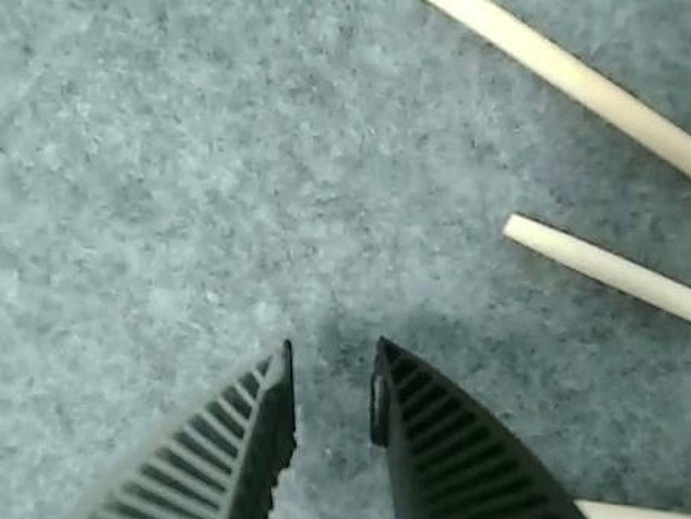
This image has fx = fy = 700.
I'd like the distance from the camera to the spot at pixel <383, 79>.
A: 6.7 inches B: 3.2 inches C: 4.7 inches
Answer: C
What distance is the spot at pixel <682, 459> from the camera at?
A: 10.4 inches B: 5.0 inches C: 2.4 inches D: 21.4 inches
Answer: B
farther from camera: the spot at pixel <17, 304> or the spot at pixel <225, 508>?
A: the spot at pixel <225, 508> B: the spot at pixel <17, 304>
Answer: B
Relative to the camera, is the spot at pixel <120, 493> nearer than the spot at pixel <620, 88>?
A: No B: Yes
Answer: B
Straight-line distance, the spot at pixel <620, 88> to the spot at pixel <465, 171>?
A: 0.2 inches B: 1.1 inches C: 0.6 inches D: 0.4 inches
Answer: B
What is the distance between the spot at pixel <682, 459> and the spot at pixel <383, 79>, measured point to point?
A: 5.6 inches B: 9.2 inches C: 3.4 inches
Answer: C
